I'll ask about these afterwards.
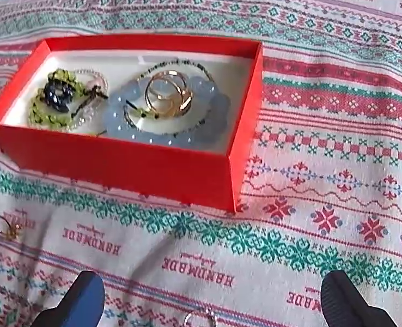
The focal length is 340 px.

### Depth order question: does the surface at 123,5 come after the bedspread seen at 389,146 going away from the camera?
yes

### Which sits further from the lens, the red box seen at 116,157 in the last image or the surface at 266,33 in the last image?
surface at 266,33 in the last image

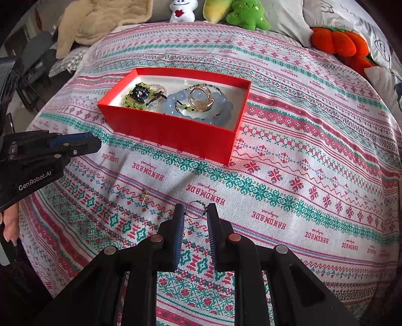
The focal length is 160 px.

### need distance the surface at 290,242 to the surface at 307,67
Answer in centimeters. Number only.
37.1

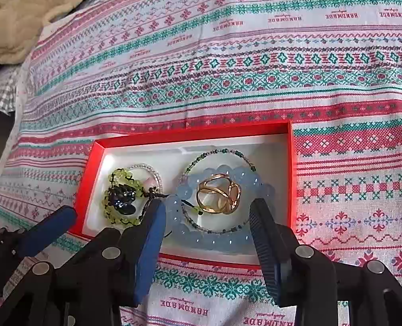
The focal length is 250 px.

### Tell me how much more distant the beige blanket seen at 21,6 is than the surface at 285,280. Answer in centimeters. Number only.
53.0

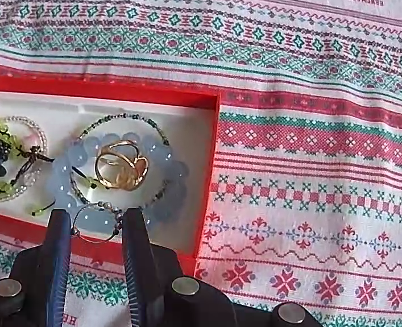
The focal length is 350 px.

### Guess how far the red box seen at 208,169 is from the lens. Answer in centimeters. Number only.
17.4

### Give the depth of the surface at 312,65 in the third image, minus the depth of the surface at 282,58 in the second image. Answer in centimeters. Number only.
-3.8

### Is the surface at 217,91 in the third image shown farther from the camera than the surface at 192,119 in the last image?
yes

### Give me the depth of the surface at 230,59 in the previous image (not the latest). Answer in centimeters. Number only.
25.1

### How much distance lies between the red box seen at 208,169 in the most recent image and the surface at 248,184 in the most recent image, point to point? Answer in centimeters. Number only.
6.5

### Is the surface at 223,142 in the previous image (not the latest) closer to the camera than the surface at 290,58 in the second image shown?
yes

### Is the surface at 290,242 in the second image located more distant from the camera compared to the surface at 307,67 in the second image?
no

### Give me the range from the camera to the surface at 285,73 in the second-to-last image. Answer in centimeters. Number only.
21.5

